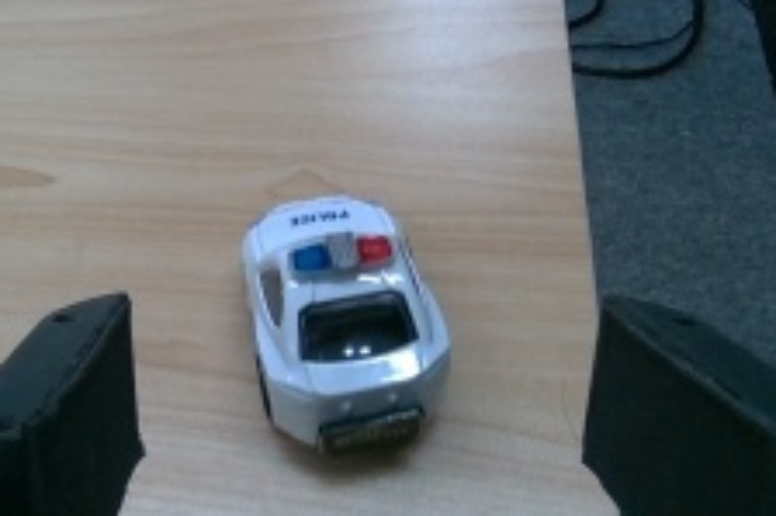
**Please check if the toy police car's width goes beyond 19 mm.**
yes

